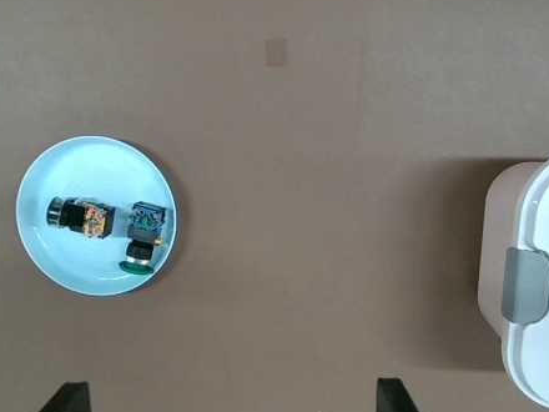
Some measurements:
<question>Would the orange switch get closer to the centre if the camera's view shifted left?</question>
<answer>Yes</answer>
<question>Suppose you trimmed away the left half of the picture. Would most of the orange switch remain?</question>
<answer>No</answer>
